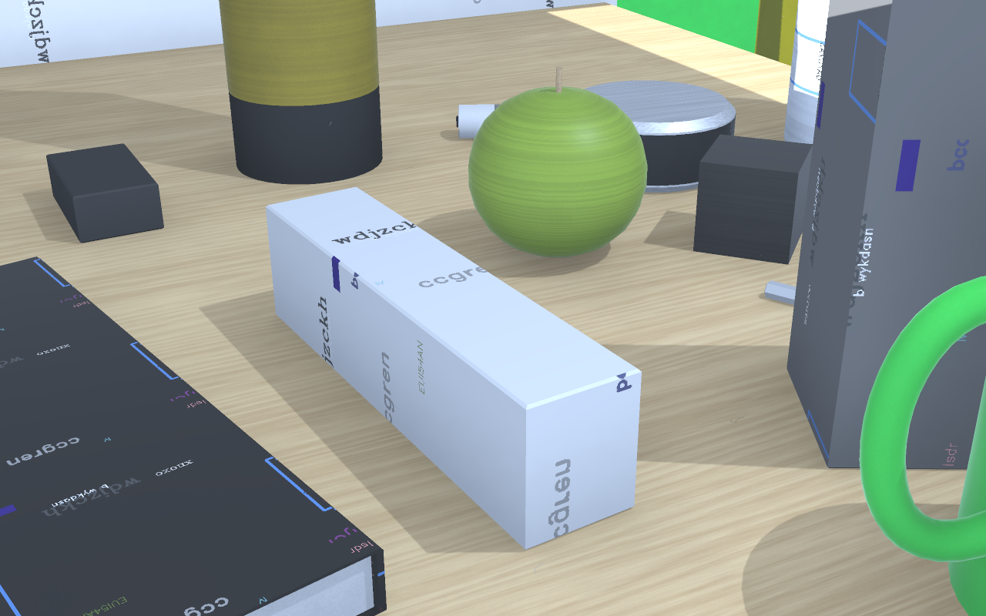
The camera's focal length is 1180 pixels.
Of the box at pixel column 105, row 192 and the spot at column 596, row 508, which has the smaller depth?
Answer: The spot at column 596, row 508.
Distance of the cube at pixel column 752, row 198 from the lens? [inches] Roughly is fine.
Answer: 19 in.
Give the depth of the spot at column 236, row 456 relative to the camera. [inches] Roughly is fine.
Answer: 13 in.
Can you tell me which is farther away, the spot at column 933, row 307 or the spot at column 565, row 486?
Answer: The spot at column 565, row 486.
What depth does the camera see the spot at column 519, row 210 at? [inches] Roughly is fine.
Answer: 18 in.
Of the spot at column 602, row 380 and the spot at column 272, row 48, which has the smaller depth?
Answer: The spot at column 602, row 380.
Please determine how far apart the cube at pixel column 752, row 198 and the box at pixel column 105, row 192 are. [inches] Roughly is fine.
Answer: 11 in.
